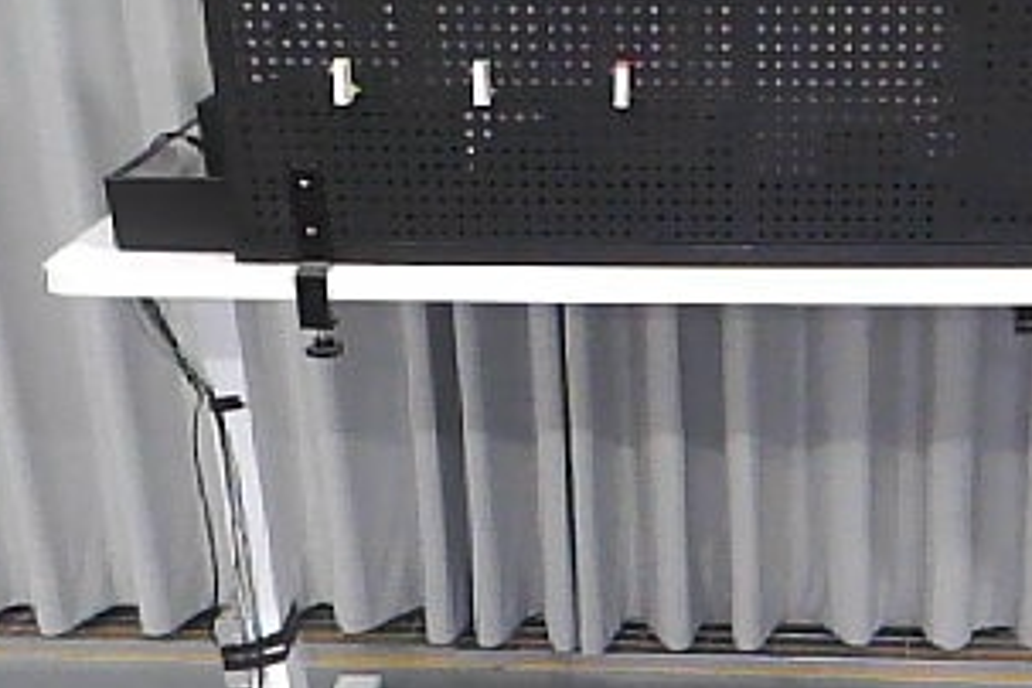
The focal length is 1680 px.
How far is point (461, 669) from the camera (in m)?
2.52
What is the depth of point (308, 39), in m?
1.52
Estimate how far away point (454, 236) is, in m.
1.57
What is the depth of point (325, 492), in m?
2.54
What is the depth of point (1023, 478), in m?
2.44
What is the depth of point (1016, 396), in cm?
239.9
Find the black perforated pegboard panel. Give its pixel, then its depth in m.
(447, 5), 1.491 m
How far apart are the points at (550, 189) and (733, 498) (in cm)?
96.9
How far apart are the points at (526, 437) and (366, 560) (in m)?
0.33
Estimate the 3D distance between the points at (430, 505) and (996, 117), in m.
1.24
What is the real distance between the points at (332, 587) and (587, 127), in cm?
129.2
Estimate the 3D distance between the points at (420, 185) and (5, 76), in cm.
111.8
